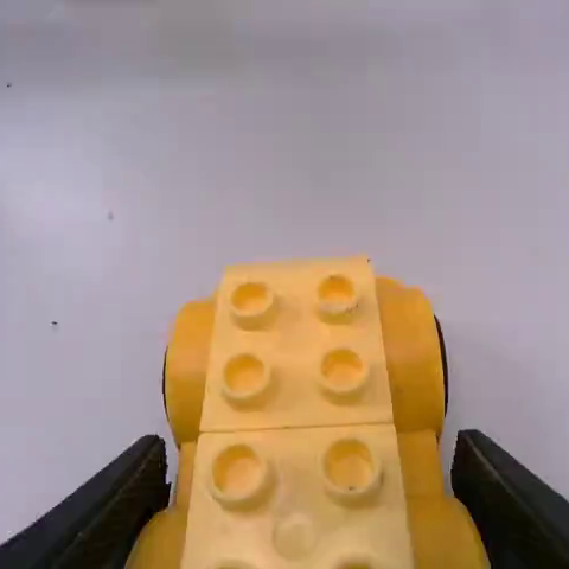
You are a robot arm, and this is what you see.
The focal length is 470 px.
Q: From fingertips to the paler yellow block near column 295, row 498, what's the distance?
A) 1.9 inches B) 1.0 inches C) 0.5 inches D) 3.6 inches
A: B
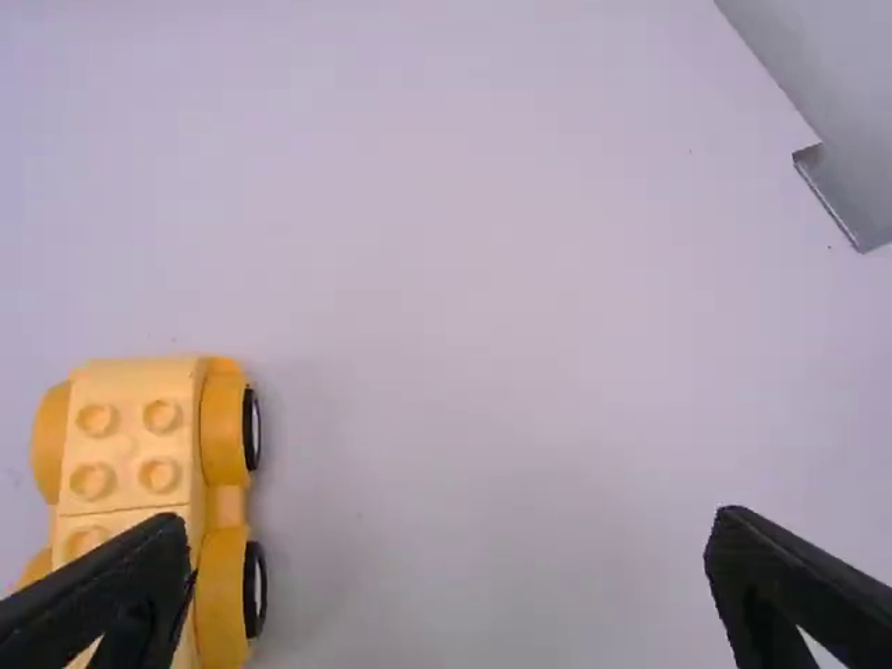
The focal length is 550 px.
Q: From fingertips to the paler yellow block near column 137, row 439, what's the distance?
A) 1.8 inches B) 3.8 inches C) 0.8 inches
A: B
